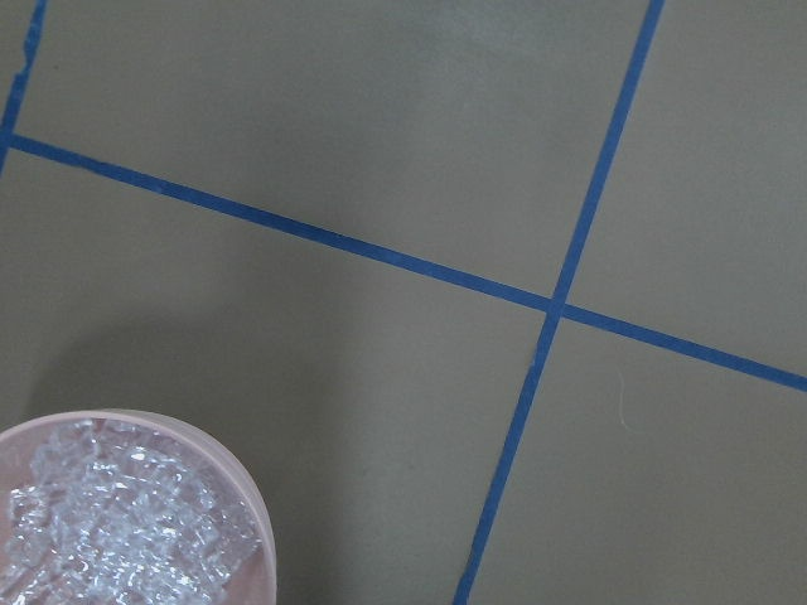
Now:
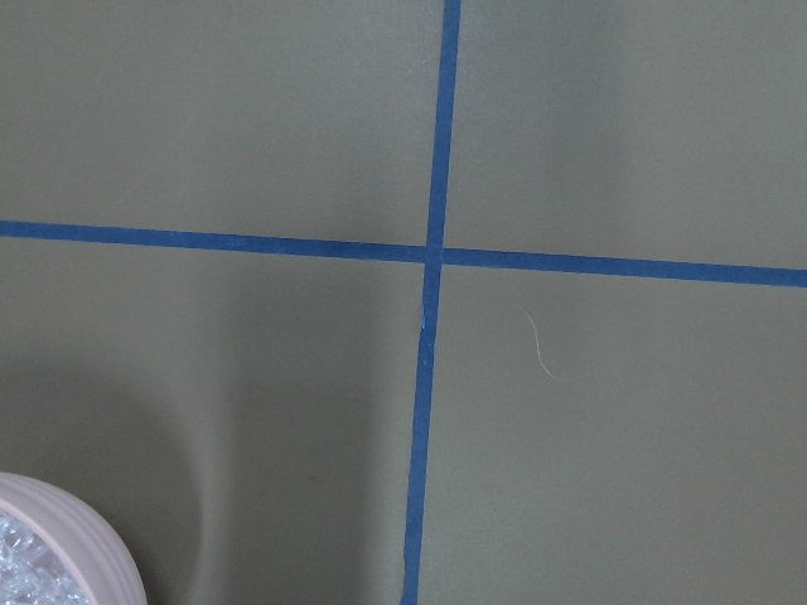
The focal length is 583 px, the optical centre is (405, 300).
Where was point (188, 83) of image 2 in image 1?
[380, 106]
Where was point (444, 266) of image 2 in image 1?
[562, 319]
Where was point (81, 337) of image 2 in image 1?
[236, 305]
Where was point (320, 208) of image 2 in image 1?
[471, 245]
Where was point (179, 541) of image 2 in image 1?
[287, 495]
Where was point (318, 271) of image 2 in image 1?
[456, 298]
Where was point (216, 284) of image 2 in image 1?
[366, 288]
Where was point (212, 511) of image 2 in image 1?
[321, 476]
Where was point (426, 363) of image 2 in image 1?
[528, 395]
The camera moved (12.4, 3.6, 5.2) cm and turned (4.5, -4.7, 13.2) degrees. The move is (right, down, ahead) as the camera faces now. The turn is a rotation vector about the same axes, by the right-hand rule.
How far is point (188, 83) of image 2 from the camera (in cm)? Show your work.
Same point in image 1: (380, 106)
Lens distortion: small
Corrected for the turn = (380, 106) rotated by (-4.5, 4.7, -13.2) degrees = (390, 161)
Disparity in x = 390 - 188 = 202 px
Pixels from centre = 390 - 405 = -15 px
Depth = (focal length · move right - pixels from centre · move ahead) / disparity = (583 · 12.4 - (-15) · 5.2) / 202 = (7229.2 - (-78)) / 202 = 7307.2 / 202 = 36.2 cm
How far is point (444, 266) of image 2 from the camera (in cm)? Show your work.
Same point in image 1: (562, 319)
Lens distortion: small
Corrected for the turn = (562, 319) rotated by (-4.5, 4.7, -13.2) degrees = (620, 323)
Disparity in x = 620 - 444 = 176 px
Pixels from centre = 620 - 405 = 215 px
Depth = (focal length · move right - pixels from centre · move ahead) / disparity = (583 · 12.4 - 215 · 5.2) / 176 = (7229.2 - 1118) / 176 = 6111.2 / 176 = 34.7 cm
